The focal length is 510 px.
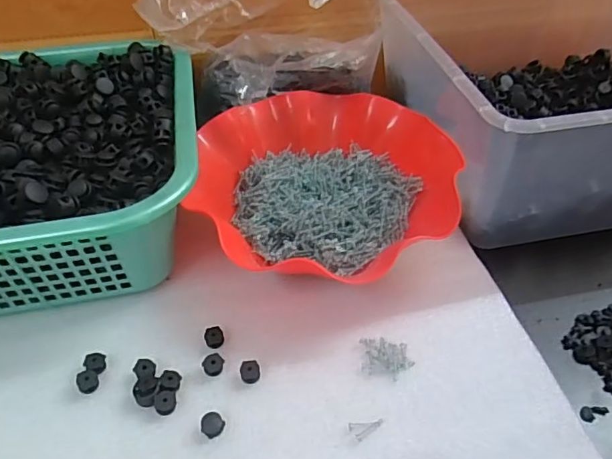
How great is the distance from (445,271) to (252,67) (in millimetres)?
239

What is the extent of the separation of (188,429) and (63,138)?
0.852 feet

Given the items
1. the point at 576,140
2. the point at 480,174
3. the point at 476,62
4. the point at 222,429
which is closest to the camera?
the point at 222,429

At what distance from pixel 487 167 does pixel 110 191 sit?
0.273m

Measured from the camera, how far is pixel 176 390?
13.22 inches

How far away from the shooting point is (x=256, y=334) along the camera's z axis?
0.369 meters

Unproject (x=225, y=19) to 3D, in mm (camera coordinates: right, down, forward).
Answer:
(-82, -213, 519)

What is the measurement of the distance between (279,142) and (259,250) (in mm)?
136

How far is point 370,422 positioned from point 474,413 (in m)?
0.065

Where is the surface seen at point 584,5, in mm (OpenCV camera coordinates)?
(317, -255, 584)

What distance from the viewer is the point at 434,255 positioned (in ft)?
1.394

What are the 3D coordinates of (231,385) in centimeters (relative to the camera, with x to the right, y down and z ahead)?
(-5.0, 10.3, 34.3)

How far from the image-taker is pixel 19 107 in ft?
1.459

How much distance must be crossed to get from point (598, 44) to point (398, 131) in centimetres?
30.0

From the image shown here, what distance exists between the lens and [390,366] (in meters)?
0.349

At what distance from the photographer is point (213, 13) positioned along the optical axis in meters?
0.501

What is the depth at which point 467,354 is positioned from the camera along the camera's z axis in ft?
1.158

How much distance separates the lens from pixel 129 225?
0.320 meters

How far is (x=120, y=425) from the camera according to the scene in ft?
1.069

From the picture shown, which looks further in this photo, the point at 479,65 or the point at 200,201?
the point at 479,65

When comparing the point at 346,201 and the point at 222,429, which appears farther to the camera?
the point at 346,201

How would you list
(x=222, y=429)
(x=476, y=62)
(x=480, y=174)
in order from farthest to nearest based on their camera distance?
(x=476, y=62) > (x=480, y=174) > (x=222, y=429)

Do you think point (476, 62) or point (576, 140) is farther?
point (476, 62)
